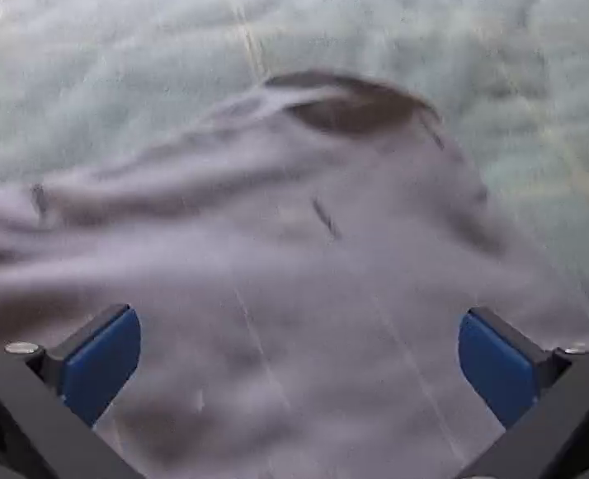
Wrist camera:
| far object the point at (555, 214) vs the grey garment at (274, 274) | point at (555, 214) |
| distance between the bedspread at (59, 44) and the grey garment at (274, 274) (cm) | 21.1 |
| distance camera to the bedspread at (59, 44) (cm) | 33.0 |
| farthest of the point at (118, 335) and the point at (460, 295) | point at (460, 295) |
